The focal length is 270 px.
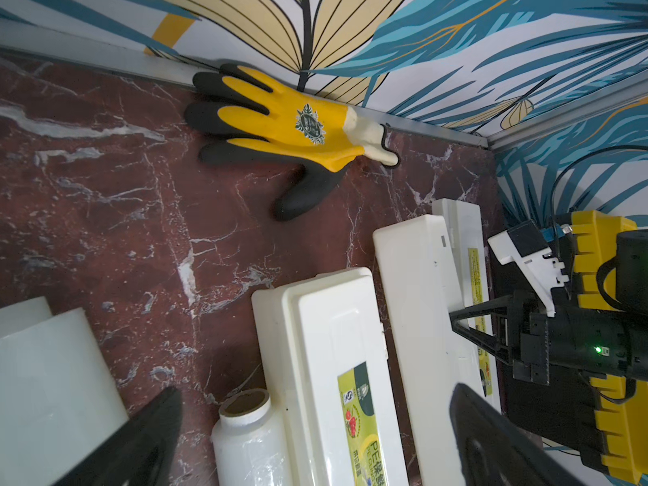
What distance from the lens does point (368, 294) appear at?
0.222 m

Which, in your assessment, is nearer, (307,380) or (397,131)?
(307,380)

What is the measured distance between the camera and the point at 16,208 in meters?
0.171

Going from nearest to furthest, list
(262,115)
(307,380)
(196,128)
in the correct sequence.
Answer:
(307,380), (196,128), (262,115)

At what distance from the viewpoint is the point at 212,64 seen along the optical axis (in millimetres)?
272

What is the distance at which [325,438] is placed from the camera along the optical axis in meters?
0.186

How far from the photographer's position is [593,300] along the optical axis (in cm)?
41.1

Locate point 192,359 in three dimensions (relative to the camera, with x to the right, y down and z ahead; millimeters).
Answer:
(-110, 90, 222)

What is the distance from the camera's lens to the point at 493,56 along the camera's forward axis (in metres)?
0.361

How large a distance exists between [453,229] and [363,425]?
1.055ft

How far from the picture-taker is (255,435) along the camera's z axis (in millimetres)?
195

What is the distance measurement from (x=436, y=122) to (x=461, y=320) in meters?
0.351

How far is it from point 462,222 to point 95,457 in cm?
46.9

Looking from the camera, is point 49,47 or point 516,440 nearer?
point 516,440

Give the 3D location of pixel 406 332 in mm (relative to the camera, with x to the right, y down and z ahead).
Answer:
(100, 102, 337)

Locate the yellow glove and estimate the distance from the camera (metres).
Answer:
[288,126], 0.278 metres

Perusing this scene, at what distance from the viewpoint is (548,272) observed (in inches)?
11.25

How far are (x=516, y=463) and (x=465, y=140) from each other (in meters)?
0.628
